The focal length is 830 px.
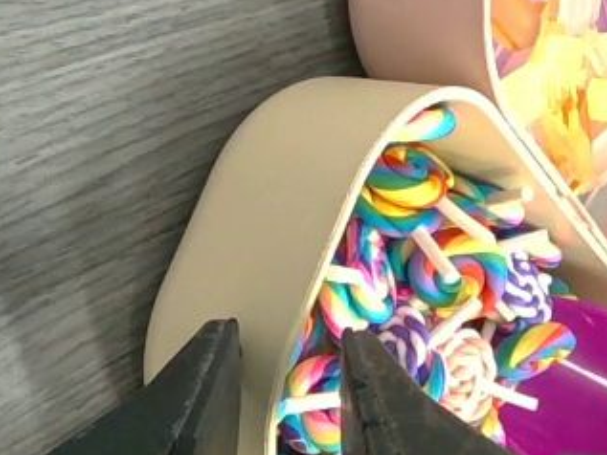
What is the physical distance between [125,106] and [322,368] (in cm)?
7.0

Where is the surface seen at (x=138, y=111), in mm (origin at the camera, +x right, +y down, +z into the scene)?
(-32, -23, 163)

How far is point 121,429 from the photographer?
9.3 cm

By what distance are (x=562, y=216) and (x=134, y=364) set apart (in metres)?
0.128

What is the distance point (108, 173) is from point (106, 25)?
0.028 m

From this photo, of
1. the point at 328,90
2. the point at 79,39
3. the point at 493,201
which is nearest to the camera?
the point at 79,39

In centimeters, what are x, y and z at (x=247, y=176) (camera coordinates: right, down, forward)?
(-1.1, -1.0, 16.9)

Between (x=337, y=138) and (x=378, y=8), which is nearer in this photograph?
(x=337, y=138)

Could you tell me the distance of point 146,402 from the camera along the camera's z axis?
0.102 meters

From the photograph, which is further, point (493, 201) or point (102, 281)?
point (493, 201)

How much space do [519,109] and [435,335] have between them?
0.235 feet

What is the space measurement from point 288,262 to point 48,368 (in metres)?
0.051

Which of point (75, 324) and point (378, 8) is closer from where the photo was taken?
point (75, 324)

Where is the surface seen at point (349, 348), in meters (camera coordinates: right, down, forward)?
(0.007, 0.019, 0.127)

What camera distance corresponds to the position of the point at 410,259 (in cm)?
20.6

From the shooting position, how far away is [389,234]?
0.650 feet

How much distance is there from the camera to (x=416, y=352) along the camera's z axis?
200mm

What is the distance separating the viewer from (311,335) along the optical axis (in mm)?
184

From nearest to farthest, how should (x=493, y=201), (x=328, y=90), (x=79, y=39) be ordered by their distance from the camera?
(x=79, y=39)
(x=328, y=90)
(x=493, y=201)

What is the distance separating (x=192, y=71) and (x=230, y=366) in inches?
2.73

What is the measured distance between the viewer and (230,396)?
5.02 inches

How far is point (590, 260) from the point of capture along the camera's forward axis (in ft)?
0.847

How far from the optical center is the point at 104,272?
0.165 m
